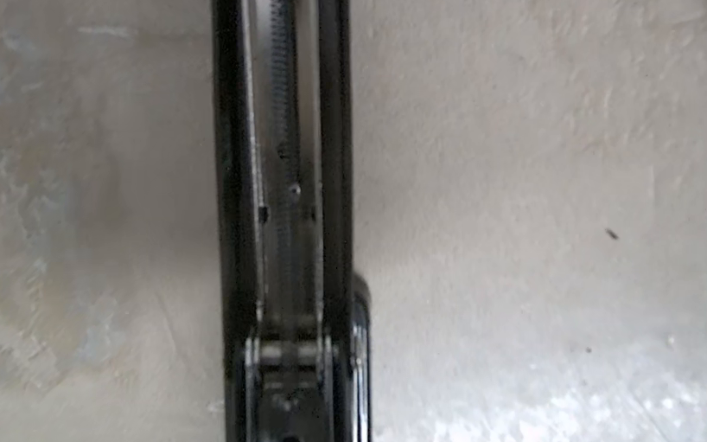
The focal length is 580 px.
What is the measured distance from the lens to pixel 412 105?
12.2 centimetres

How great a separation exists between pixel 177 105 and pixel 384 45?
0.045 m

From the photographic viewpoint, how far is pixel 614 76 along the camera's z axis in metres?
0.122

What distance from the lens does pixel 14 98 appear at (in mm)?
119

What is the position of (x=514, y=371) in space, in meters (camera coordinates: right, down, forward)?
(0.035, 0.031, 0.138)

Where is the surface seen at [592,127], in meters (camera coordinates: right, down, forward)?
(0.049, -0.019, 0.124)

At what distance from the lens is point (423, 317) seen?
0.439ft

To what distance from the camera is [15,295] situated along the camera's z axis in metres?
0.131

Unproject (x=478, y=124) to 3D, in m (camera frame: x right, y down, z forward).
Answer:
(0.026, -0.020, 0.124)

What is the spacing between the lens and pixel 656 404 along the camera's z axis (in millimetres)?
140

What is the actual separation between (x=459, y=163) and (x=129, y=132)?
0.235 feet

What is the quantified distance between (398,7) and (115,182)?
7.1 centimetres

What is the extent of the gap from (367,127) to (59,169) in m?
0.069

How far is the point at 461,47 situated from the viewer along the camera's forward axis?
0.392 ft

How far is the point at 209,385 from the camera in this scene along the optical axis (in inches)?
5.39

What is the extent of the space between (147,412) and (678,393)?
12.1 centimetres

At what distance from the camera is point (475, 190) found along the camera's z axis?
0.417ft
